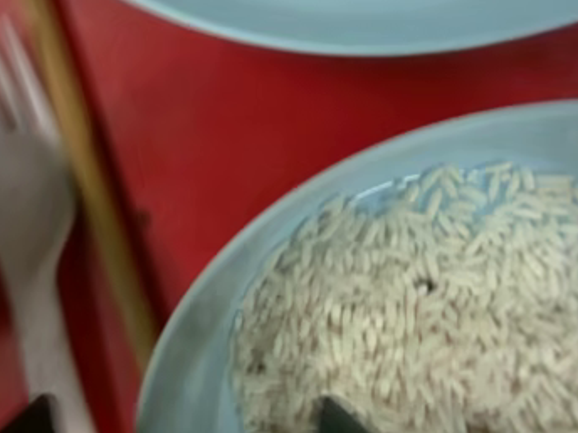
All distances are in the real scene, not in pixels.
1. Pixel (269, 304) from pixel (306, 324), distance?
0.3 inches
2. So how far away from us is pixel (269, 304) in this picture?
4.4 inches
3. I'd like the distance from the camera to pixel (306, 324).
4.4 inches
